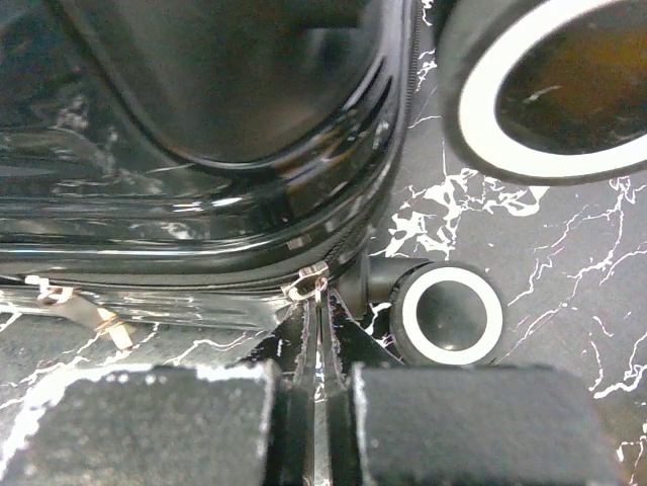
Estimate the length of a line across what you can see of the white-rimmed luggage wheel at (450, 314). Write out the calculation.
Physical size ≈ 5.4 cm
Opposite edges: (391, 314), (502, 314)
Size in pixels = 502 - 391 = 111 px
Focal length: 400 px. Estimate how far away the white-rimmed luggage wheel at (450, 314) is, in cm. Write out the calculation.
Distance from the camera = focal length * physical size / size in pixels = 400 * 5.4 / 111 = 19.5 cm
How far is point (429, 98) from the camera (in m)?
0.309
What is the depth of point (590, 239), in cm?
24.9
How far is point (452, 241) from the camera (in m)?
0.256
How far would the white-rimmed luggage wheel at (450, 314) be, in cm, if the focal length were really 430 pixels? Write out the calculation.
Distance from the camera = focal length * physical size / size in pixels = 430 * 5.4 / 111 = 20.9 cm
